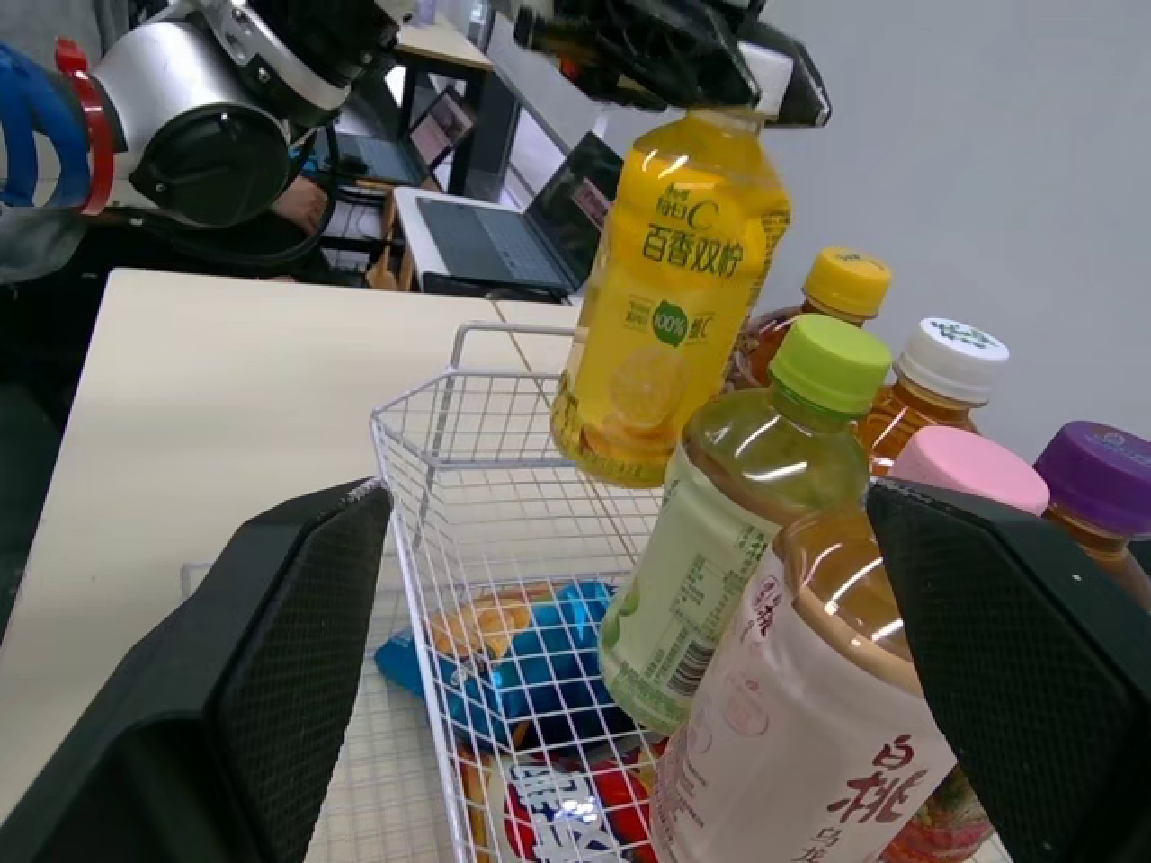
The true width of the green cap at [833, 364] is 29 mm.
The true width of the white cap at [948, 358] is 28 mm.
